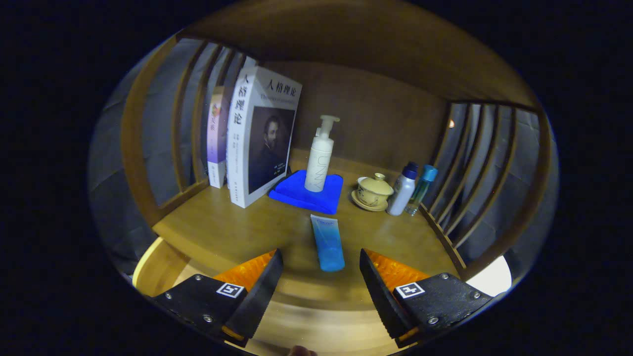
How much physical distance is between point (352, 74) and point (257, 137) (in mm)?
291

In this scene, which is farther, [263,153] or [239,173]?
[263,153]

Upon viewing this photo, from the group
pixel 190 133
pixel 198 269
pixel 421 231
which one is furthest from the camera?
pixel 421 231

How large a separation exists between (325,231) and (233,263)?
138 mm

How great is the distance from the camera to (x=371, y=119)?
0.352 metres

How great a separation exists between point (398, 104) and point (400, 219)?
1.042ft

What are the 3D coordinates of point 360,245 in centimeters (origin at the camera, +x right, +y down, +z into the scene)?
(6.3, 10.9, 23.2)

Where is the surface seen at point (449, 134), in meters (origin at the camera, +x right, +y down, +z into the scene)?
(0.338, -0.151, 0.301)

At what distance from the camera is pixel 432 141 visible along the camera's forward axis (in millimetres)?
356

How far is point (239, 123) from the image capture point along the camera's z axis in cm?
18.7

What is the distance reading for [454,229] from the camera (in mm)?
233

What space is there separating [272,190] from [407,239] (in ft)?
0.924

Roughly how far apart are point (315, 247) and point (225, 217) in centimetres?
15.1

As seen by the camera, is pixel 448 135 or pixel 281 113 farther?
pixel 448 135

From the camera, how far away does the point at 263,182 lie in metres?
0.293

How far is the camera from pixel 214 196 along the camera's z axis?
26.0 cm

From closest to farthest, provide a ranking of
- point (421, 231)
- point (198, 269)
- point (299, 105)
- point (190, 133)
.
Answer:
point (198, 269)
point (190, 133)
point (421, 231)
point (299, 105)

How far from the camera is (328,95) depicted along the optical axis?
33.2 cm

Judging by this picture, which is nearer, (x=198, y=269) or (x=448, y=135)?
(x=198, y=269)

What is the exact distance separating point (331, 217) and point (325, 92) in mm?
324

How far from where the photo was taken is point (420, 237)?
266mm

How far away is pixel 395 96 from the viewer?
31.4 cm

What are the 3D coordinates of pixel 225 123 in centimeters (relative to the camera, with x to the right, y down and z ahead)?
(-16.9, -12.3, 23.2)
